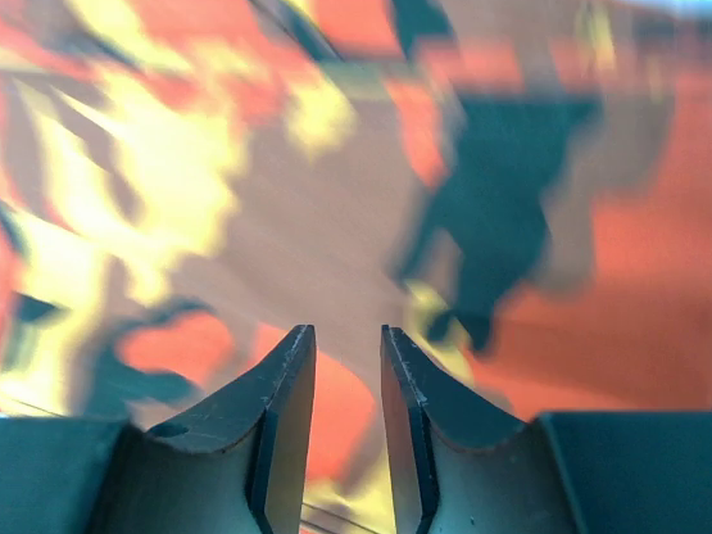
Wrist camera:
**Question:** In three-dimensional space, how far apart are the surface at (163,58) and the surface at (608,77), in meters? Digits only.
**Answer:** 0.180

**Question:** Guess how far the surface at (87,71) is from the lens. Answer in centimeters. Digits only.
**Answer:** 23.9

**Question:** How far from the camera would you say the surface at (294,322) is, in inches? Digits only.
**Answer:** 8.4

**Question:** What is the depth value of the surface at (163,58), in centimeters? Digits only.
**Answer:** 22.1

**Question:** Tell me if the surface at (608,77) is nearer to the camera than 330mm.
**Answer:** Yes.

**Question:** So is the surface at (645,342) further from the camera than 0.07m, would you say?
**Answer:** Yes.

